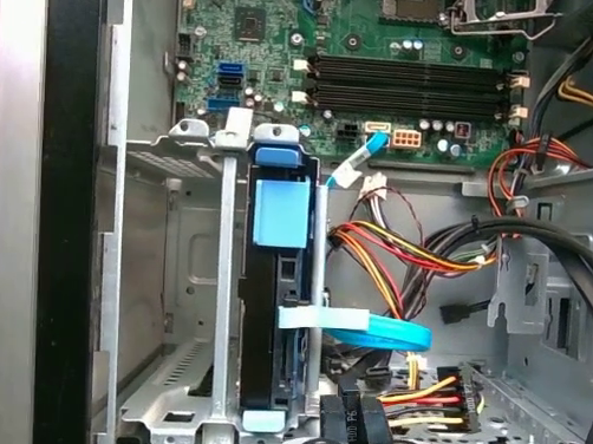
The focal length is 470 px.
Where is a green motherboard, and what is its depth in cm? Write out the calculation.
Location: (265, 12)
Opposite edges: (179, 45), (523, 63)
Apparent size = sqrt((523 - 179)^2 + (63 - 45)^2) = 344 px
Actual size: about 24.1 cm
Distance = focal length * actual size / apparent size = 470 * 24.1 / 344 = 32.9 cm
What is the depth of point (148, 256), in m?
0.290
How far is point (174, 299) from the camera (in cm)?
33.6
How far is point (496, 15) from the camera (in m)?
0.316
